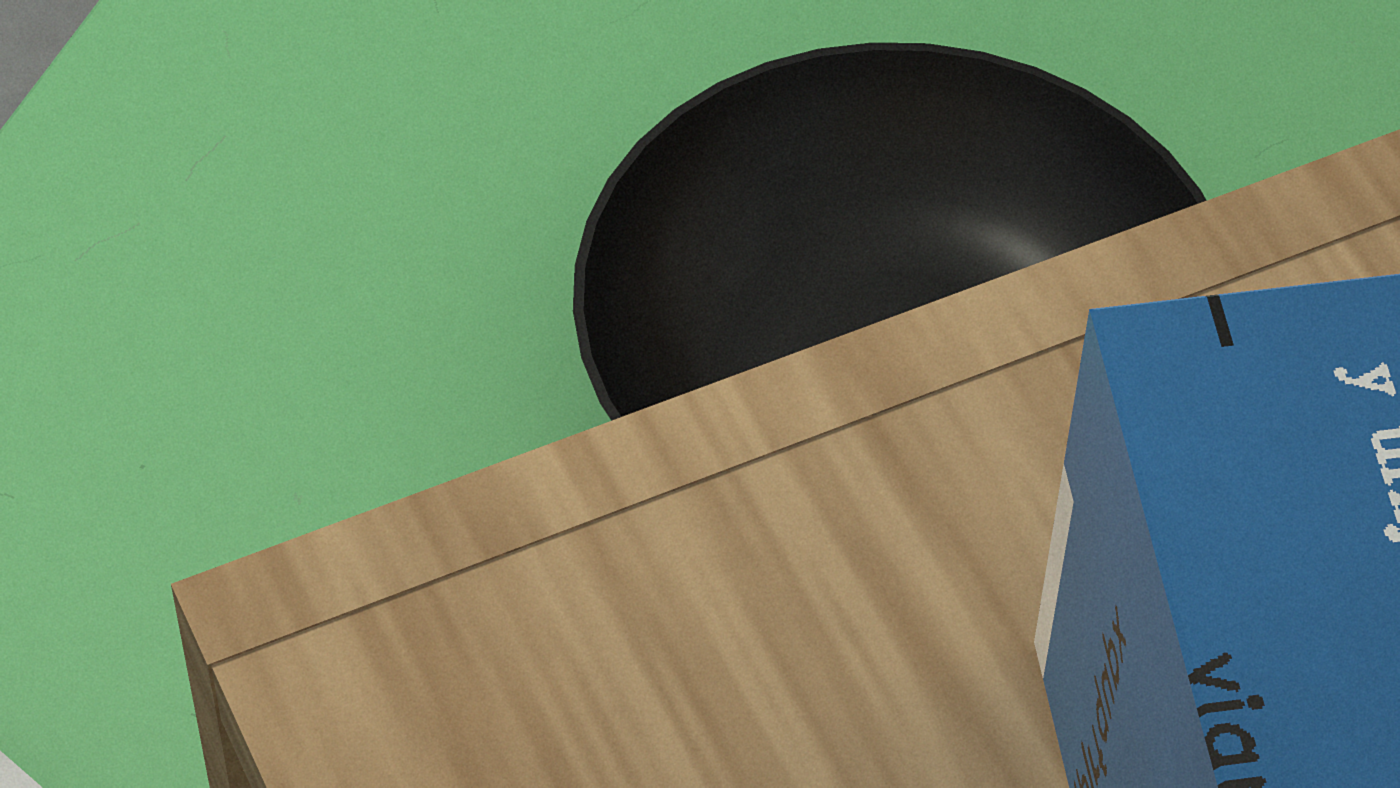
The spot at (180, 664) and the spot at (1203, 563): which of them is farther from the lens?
the spot at (180, 664)

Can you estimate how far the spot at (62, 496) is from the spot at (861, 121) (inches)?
approximately 10.1 inches

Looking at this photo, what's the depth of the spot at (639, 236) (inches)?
approximately 40.9 inches

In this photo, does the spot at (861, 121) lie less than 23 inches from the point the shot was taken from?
no

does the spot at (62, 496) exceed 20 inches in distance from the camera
yes

